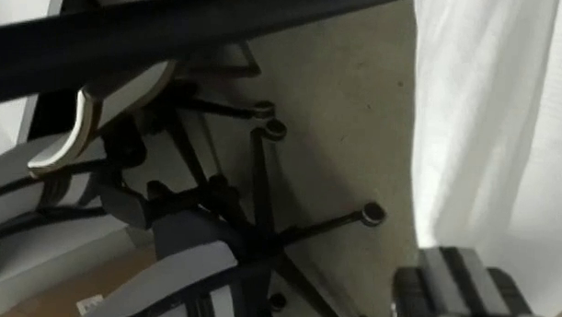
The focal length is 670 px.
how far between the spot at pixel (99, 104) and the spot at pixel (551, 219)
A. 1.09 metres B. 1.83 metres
A.
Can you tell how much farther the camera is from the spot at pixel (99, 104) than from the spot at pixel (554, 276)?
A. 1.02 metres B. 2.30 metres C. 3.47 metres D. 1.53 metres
A.
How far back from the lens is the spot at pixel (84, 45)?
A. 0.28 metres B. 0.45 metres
A.
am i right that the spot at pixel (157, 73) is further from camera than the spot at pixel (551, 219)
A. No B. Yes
B.
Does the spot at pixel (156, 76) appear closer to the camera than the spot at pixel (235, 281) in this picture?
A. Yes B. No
A.
